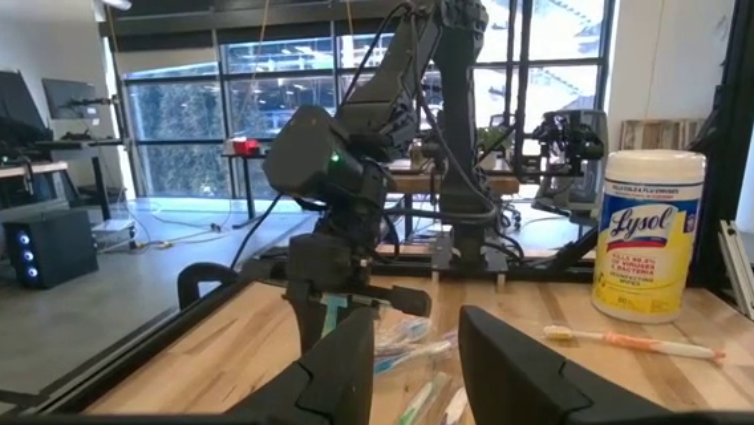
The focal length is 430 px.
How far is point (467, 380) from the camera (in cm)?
9.8
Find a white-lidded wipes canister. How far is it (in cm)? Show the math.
Location: (653, 177)
Opposite edges: (636, 322), (657, 150)
Apparent span = sqrt((657 - 636)^2 + (322 - 150)^2) = 173 px
Real span ≈ 21.4 cm
Depth = focal length * real span / apparent span = 430 * 21.4 / 173 = 53.2 cm
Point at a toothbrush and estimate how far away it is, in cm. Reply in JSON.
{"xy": [556, 332], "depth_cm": 51.3}
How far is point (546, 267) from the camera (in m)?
0.703
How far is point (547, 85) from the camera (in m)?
4.552
